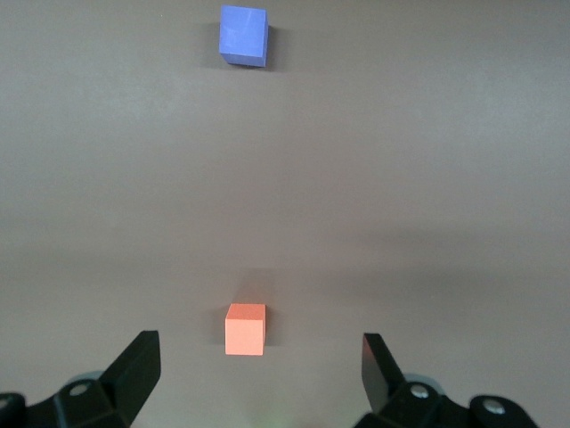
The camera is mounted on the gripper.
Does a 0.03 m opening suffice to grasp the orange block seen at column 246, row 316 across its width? no
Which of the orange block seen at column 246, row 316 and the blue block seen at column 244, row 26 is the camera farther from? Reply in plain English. That would be the orange block.
